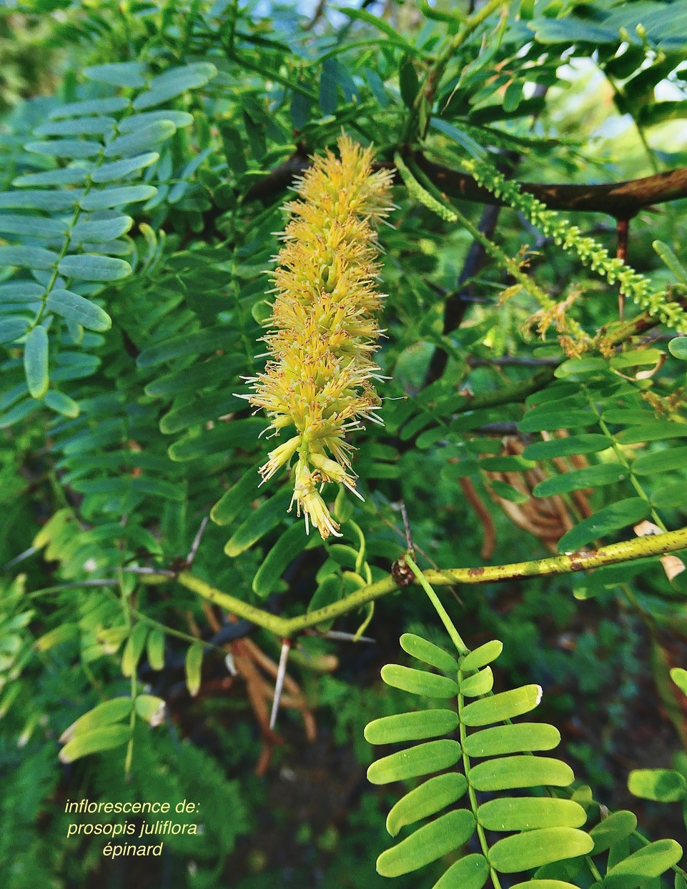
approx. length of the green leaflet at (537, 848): 16 millimeters
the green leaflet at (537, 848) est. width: 5 millimeters
